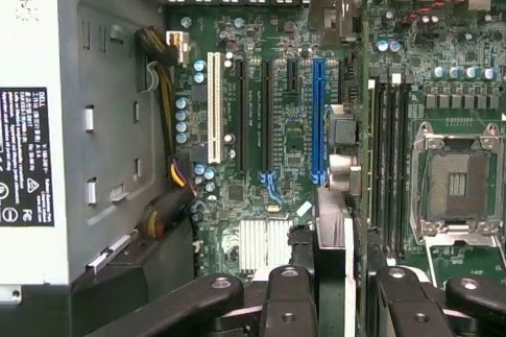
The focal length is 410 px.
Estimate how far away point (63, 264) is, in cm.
19.2
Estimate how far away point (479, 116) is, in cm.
33.8
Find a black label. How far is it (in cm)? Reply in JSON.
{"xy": [14, 127], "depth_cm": 18.5}
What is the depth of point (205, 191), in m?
0.335
